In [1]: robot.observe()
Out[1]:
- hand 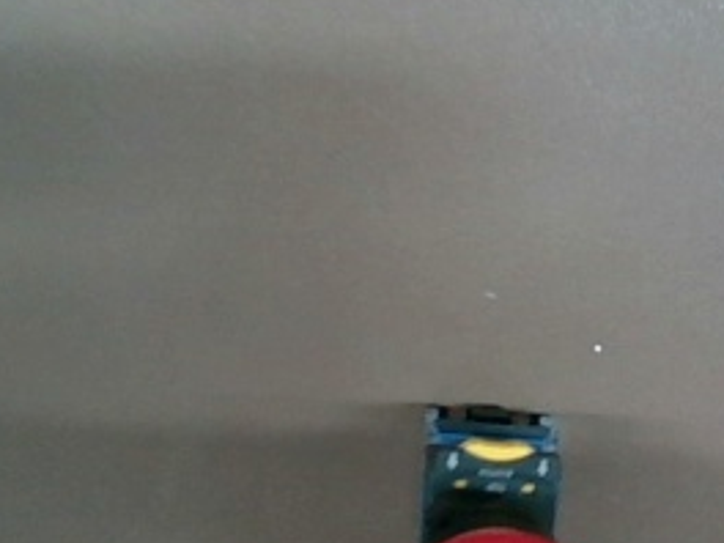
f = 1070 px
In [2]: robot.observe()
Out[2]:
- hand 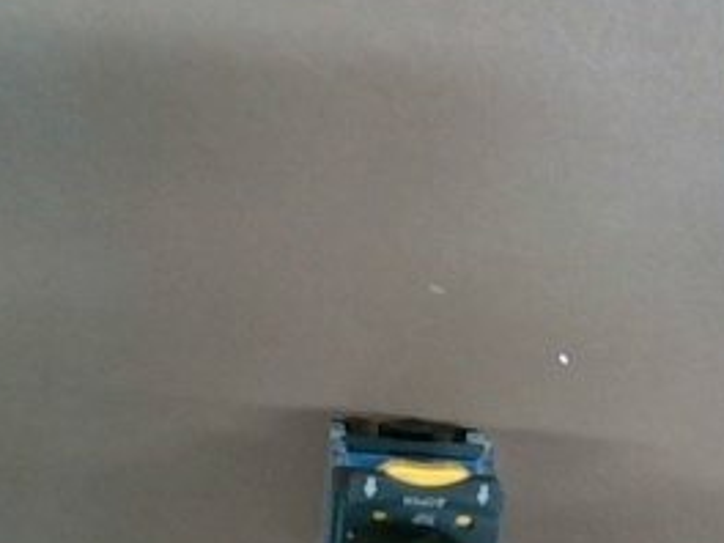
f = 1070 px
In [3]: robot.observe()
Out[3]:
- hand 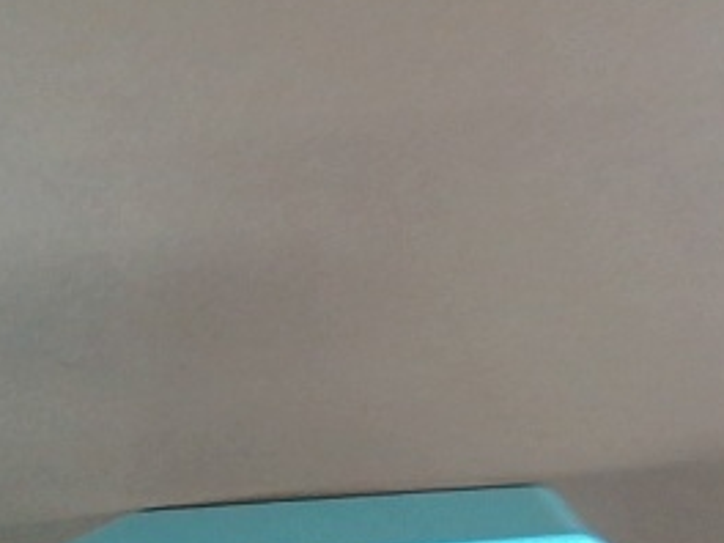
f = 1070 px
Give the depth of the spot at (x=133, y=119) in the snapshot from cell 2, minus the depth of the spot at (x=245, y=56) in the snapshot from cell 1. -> -1.4 inches
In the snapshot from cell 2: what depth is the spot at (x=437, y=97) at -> about 7.7 inches
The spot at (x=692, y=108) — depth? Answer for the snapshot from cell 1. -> about 9.1 inches
